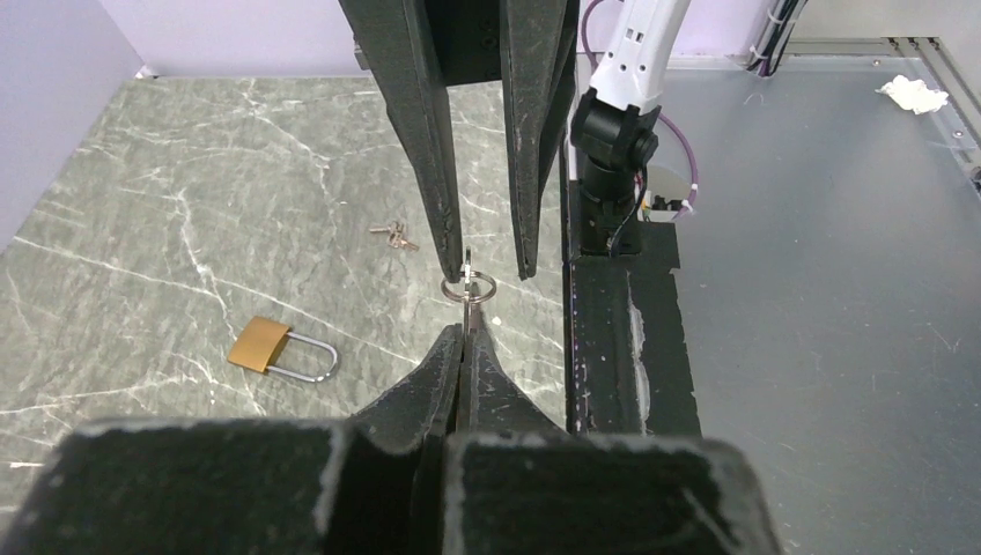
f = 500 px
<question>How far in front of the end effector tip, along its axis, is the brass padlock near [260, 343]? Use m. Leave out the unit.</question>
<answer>0.198</answer>
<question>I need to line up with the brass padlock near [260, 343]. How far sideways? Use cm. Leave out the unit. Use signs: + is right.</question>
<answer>-23.9</answer>
